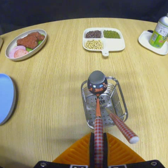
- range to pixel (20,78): 0.367 metres
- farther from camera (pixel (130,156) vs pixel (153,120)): pixel (153,120)
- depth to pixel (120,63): 0.352 metres
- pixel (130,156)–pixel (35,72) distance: 0.378 metres
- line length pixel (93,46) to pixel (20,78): 0.284 metres
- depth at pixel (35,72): 0.372 metres
